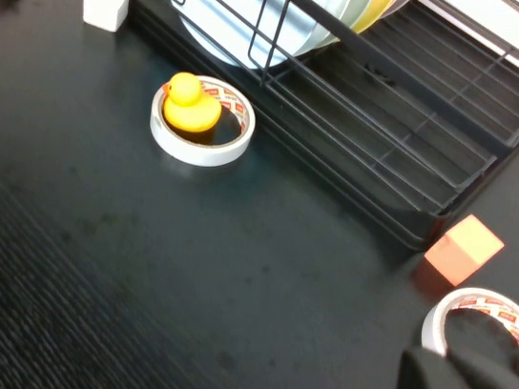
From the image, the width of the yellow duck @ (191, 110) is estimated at 5 cm.
